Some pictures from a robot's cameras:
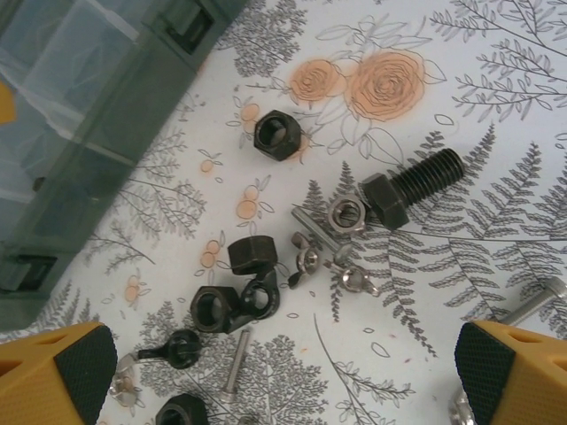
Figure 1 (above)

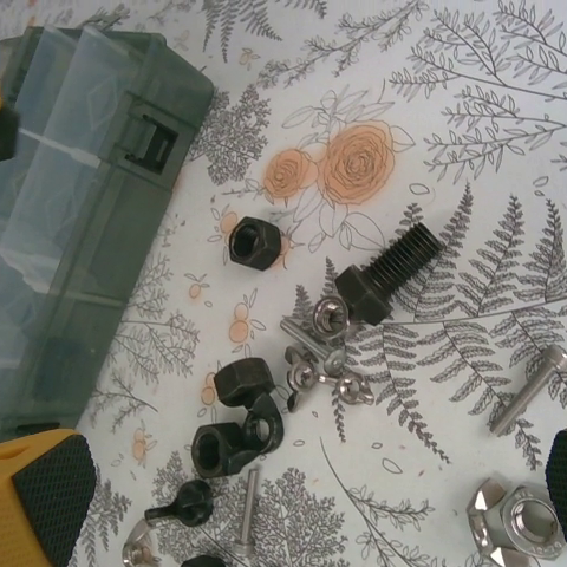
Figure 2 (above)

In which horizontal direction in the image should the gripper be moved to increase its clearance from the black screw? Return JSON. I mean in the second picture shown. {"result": "left"}
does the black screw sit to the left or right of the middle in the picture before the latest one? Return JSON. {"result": "right"}
